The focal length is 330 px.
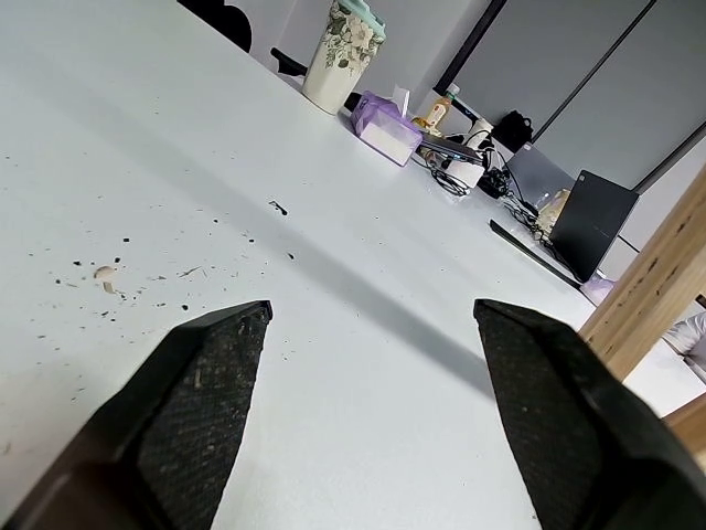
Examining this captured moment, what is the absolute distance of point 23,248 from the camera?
4.28 inches

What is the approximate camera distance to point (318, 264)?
202 millimetres

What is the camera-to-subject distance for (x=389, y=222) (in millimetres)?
334

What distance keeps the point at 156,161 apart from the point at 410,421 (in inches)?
7.44

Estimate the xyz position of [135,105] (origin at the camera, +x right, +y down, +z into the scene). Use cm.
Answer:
(-14.5, -11.4, 21.1)

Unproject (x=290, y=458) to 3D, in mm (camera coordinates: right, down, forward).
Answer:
(-24, 56, 110)

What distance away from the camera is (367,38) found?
483 mm

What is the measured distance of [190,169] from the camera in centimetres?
19.6

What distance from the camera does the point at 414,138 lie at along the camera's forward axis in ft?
1.831

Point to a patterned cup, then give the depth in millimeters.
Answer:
(344, 57), 495 millimeters

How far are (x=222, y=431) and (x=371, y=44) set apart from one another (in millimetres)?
573

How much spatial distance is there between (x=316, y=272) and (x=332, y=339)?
5.0 centimetres

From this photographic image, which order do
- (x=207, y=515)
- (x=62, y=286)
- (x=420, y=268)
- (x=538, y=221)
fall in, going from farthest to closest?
(x=538, y=221) → (x=420, y=268) → (x=62, y=286) → (x=207, y=515)

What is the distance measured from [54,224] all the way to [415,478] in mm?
165

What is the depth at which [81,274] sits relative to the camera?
11.4 centimetres

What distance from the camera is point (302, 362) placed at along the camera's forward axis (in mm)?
141

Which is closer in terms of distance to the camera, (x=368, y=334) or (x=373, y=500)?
(x=373, y=500)

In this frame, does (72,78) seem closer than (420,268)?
Yes
